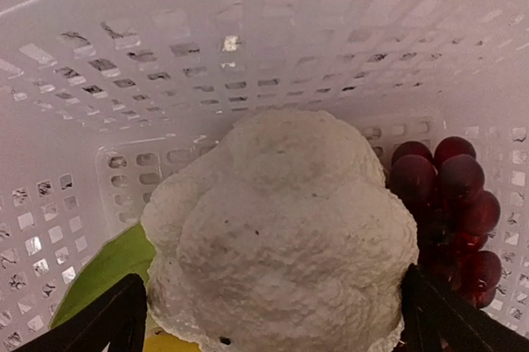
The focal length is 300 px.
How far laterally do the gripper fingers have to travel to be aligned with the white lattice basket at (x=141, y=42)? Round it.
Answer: Left by 3 centimetres.
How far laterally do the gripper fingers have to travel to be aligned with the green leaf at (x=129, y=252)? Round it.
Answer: Left by 5 centimetres.
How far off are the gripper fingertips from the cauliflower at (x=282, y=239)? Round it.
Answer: 3 centimetres.
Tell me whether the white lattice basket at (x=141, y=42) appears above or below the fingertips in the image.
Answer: Above.
